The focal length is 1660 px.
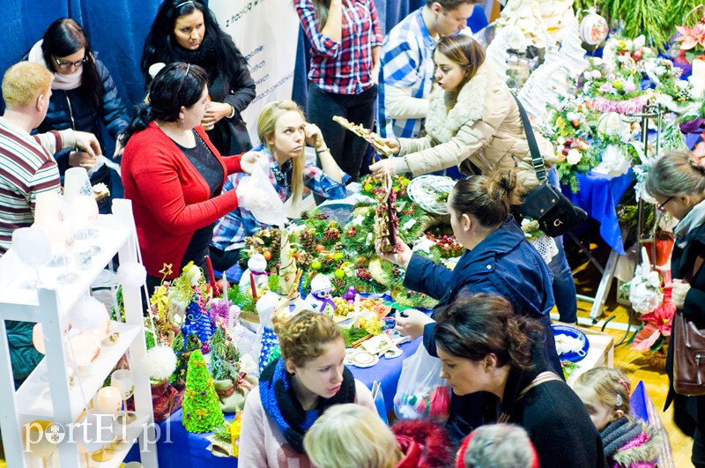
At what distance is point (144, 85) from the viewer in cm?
988

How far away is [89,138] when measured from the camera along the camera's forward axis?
846 centimetres

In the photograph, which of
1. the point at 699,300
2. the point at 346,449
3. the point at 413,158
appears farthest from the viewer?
the point at 413,158

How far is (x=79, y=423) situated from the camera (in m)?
5.02

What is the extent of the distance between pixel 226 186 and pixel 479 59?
5.93 ft

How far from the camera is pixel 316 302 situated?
7020mm

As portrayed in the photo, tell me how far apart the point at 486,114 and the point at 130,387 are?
310cm

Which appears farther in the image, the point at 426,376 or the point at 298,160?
the point at 298,160

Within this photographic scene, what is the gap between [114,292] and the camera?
5723 millimetres

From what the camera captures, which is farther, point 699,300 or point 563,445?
point 699,300

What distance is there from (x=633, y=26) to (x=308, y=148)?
3.16m

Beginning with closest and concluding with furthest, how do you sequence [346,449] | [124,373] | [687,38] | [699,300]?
1. [346,449]
2. [124,373]
3. [699,300]
4. [687,38]

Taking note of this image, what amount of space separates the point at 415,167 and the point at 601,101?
2461mm

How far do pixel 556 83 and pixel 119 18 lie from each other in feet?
11.5

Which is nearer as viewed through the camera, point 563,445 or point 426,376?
point 563,445

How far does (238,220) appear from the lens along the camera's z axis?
29.4 ft

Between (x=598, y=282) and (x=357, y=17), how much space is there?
97.4 inches

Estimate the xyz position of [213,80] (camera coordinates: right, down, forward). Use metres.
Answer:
(-0.81, -0.89, 9.63)

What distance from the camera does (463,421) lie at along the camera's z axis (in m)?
5.56

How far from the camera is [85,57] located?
869cm

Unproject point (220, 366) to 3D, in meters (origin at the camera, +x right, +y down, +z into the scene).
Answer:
(-0.48, 0.49, 6.09)

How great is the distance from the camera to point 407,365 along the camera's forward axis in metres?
6.25

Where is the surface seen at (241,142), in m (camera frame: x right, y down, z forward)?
(-0.67, -0.56, 10.03)
